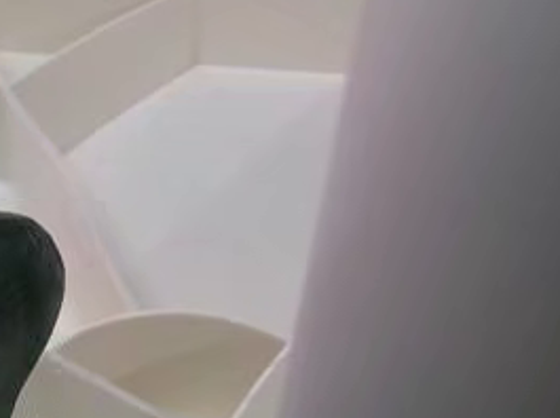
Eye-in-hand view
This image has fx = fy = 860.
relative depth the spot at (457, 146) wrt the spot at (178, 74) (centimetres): -27.5
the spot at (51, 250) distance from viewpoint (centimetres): 10.4
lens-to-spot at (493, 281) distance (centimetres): 5.7
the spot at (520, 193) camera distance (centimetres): 5.4
